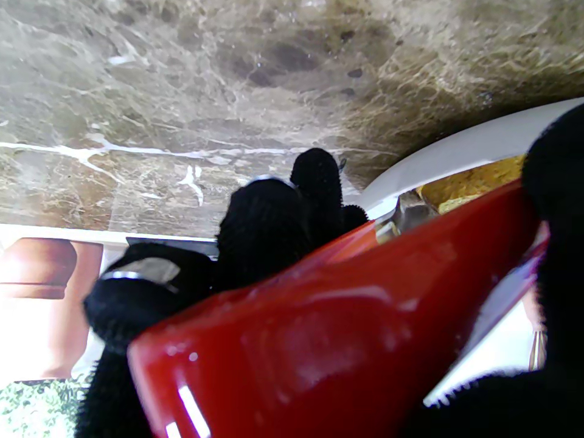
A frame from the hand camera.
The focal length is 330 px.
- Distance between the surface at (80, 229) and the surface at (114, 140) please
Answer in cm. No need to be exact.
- It comes to 21 centimetres.
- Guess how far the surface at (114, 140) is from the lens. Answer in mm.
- Approximately 197 millimetres.
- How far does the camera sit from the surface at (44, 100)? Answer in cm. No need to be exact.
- I'd estimate 16 centimetres.
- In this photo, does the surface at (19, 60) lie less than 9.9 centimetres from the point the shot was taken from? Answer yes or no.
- No.
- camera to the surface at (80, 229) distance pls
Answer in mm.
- Around 361 millimetres.
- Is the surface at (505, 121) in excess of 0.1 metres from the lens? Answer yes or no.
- Yes.
